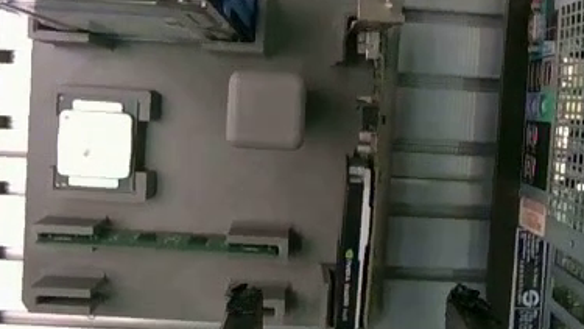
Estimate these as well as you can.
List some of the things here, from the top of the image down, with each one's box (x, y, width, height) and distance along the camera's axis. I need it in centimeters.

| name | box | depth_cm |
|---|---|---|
| gray plastic square block | [226, 70, 79, 80] | 22.9 |
| green RAM stick | [37, 228, 242, 28] | 34.8 |

